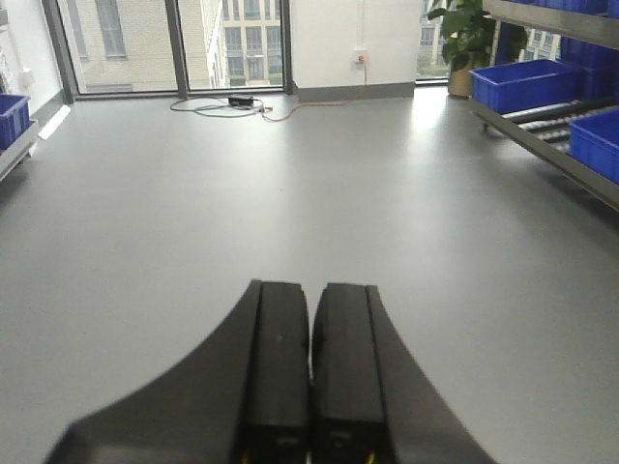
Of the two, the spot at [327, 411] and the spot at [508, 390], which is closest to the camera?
The spot at [327, 411]

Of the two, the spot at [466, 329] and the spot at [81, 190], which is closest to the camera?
The spot at [466, 329]

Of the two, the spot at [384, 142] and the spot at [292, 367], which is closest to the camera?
The spot at [292, 367]

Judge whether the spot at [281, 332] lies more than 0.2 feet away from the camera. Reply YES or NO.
YES

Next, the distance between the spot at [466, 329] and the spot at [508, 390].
0.8 feet

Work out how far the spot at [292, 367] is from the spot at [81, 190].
8.2 feet

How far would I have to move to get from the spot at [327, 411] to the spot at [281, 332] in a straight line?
0.1 feet

